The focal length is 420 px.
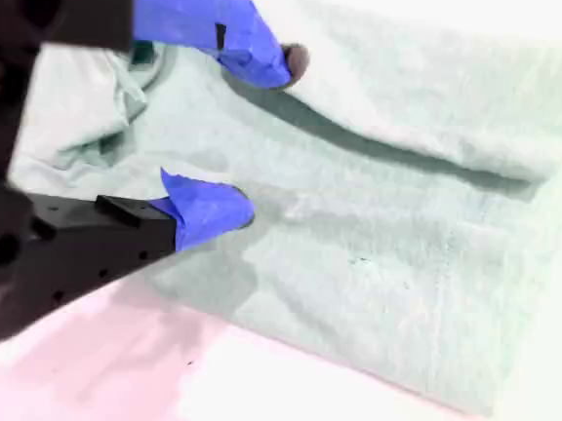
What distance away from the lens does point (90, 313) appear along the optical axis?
0.586ft

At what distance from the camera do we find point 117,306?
17.7 cm

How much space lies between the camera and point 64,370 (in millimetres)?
171

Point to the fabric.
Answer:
(406,239)

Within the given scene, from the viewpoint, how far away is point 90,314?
0.179m

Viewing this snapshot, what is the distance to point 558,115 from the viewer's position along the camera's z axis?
0.472 ft

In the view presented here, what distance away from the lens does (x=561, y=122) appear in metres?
0.144

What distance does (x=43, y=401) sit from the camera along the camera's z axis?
6.56 inches

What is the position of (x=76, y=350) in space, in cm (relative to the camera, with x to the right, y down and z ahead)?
(-8.1, 6.2, 17.3)

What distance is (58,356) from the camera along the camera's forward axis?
17.4 cm
